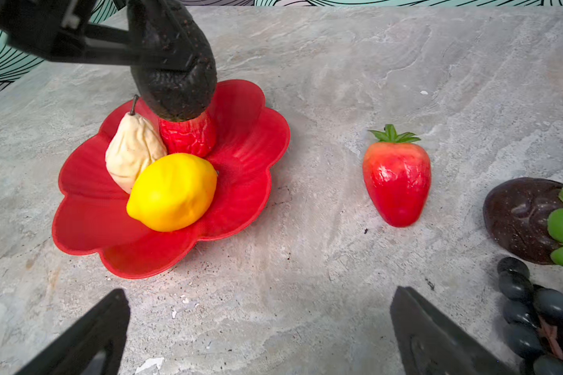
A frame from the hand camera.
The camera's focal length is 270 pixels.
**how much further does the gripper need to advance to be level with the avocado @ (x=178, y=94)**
11.4 cm

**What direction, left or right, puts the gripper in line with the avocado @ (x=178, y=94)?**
left

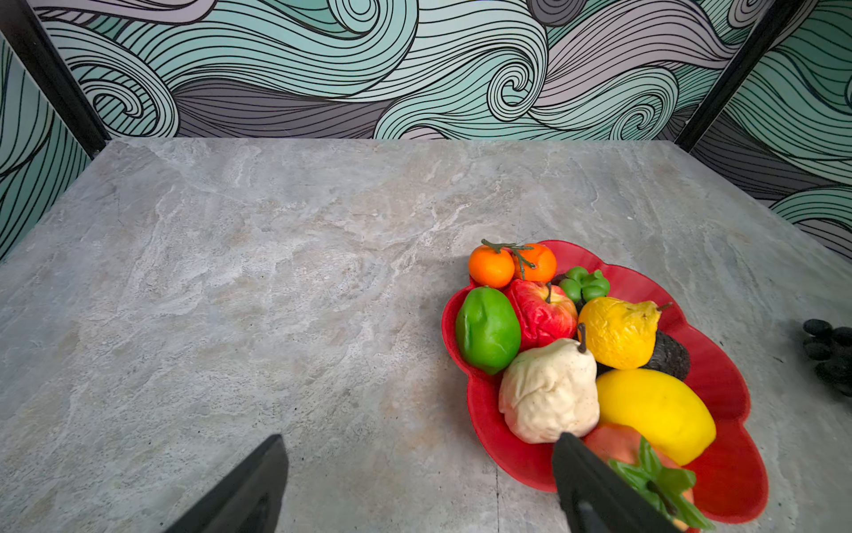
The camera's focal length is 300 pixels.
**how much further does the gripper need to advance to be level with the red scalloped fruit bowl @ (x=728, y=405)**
11.0 cm

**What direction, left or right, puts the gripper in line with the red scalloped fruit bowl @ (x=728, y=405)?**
right

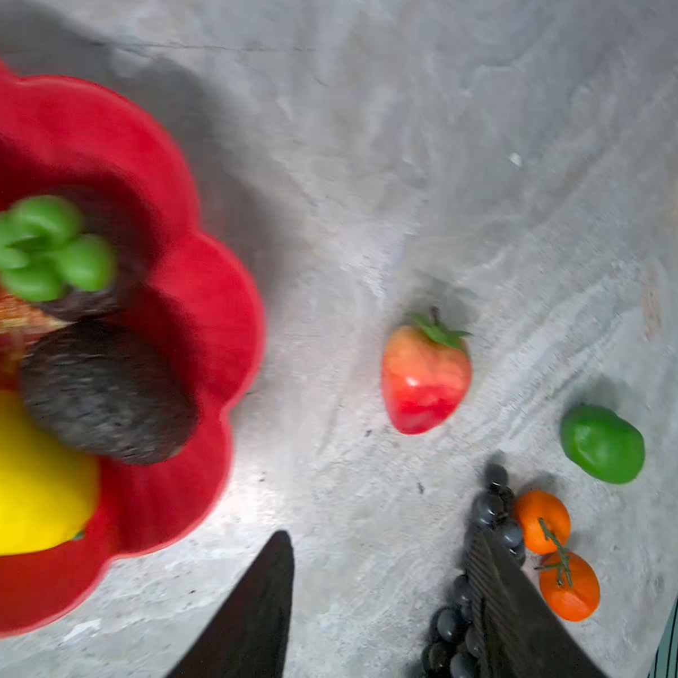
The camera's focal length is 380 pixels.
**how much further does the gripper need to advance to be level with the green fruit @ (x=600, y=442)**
14.9 cm

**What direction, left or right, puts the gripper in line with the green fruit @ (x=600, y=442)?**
right

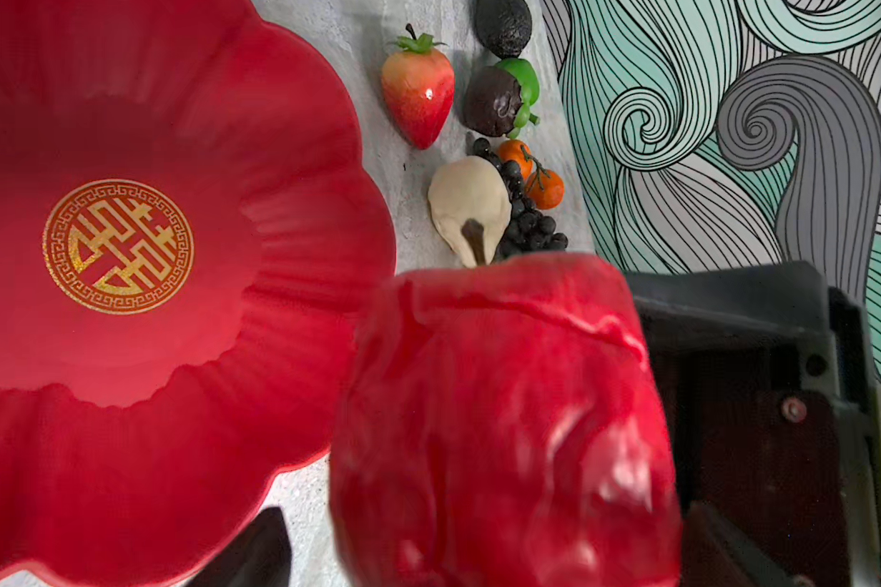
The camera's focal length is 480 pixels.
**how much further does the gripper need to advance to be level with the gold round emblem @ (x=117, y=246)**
14.2 cm

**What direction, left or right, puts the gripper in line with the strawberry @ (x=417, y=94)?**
left

